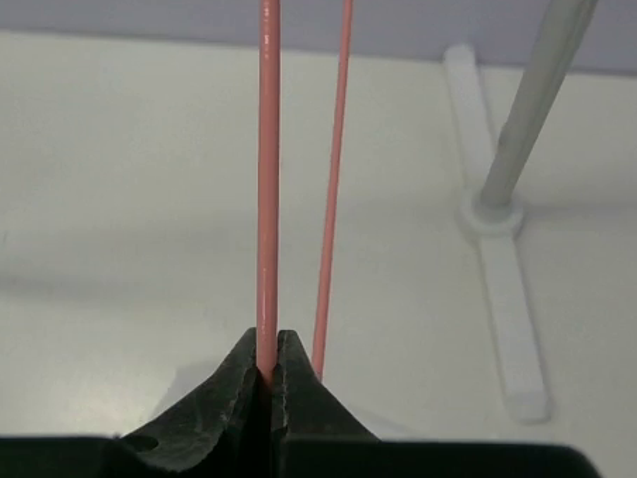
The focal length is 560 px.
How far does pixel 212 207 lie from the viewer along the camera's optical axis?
22.06 inches

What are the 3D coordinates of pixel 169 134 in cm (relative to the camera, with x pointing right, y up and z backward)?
(-16.1, 11.3, -59.9)

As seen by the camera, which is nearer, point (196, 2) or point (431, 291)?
point (431, 291)

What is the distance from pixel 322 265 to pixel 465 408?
178 mm

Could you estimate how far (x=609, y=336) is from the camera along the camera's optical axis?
48.4 centimetres

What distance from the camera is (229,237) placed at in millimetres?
546

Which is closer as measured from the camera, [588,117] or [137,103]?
[588,117]

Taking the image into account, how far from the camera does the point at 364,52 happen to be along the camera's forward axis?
0.621 metres

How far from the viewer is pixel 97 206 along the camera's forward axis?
0.570 metres

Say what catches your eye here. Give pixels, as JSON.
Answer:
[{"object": "hanger", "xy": [268, 148]}]

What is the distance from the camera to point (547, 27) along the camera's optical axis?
12.23 inches

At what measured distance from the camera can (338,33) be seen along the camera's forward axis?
1.979 feet

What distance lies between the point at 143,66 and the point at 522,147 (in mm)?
440

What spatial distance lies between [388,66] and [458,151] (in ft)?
0.419

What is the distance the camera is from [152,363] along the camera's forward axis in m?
0.501

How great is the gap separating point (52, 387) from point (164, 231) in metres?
0.181

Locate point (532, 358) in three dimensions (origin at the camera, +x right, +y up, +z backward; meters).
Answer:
(0.177, -0.100, -0.461)

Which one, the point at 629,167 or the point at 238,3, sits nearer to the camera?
the point at 629,167
